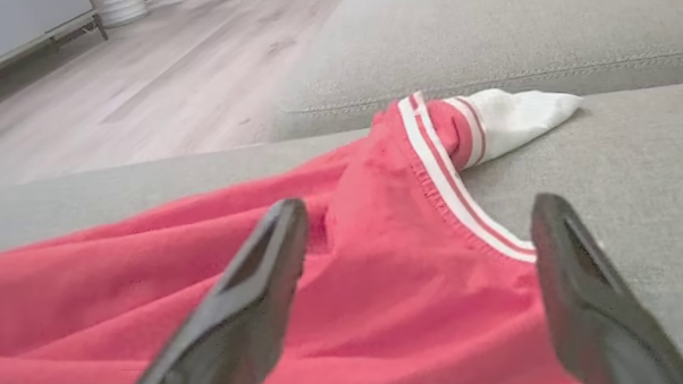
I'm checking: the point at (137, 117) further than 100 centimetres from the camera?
Yes
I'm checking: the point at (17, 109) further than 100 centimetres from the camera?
Yes
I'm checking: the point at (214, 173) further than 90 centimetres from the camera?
No
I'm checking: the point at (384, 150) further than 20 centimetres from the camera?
Yes
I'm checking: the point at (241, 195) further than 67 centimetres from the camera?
No
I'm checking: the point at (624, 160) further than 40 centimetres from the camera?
No
